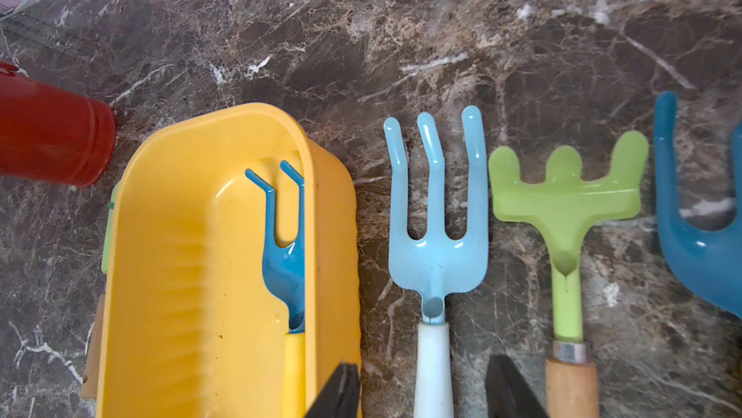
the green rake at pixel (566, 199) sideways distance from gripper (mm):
81 to the right
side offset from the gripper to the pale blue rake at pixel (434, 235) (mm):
12 to the right
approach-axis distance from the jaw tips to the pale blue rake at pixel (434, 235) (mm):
104
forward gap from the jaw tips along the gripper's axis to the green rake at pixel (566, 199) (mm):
92
